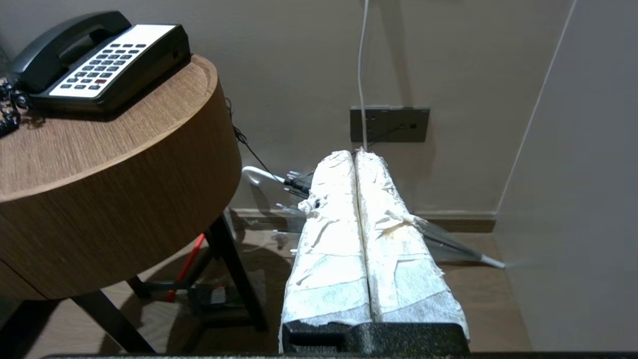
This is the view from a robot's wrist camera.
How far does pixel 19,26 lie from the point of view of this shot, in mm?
705 mm
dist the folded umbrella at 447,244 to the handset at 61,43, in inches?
34.0 in
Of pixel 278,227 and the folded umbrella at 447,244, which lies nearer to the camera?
the folded umbrella at 447,244
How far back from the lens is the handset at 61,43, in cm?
45.3 cm
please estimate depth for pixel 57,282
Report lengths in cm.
38.3 cm
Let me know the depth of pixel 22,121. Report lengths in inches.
17.0 in
